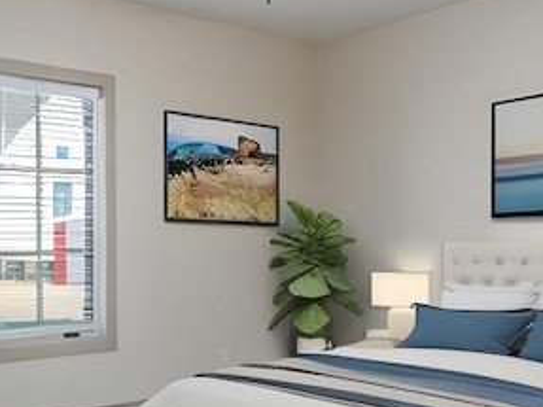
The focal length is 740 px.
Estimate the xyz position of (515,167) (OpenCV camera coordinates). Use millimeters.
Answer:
(1593, -227, 4912)

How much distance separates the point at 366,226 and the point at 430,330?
1.70 meters

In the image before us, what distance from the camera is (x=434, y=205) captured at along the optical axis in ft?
17.7

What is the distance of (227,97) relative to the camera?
576cm

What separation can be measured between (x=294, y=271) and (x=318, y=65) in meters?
1.78

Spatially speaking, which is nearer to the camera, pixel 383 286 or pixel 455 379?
pixel 455 379

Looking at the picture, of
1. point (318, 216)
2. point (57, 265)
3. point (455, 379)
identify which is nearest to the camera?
point (455, 379)

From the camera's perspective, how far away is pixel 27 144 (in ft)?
15.7

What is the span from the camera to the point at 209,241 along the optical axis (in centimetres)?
554

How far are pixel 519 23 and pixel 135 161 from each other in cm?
271

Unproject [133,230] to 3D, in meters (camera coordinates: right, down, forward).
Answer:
(-0.96, 0.19, 5.12)

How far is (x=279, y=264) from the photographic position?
5857mm

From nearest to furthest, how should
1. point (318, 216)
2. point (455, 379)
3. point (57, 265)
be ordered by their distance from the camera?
point (455, 379), point (57, 265), point (318, 216)

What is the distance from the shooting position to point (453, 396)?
2955 millimetres

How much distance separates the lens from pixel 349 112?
6084 millimetres

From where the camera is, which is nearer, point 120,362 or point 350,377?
point 350,377

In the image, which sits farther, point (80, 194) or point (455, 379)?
point (80, 194)

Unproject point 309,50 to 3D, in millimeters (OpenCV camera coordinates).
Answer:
(315, -1278, 6368)

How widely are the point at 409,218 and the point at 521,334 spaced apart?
5.35 feet

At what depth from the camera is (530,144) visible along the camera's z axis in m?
4.85

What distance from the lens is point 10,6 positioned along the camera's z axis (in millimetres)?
4667

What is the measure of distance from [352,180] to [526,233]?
1588mm

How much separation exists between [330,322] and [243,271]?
2.71ft
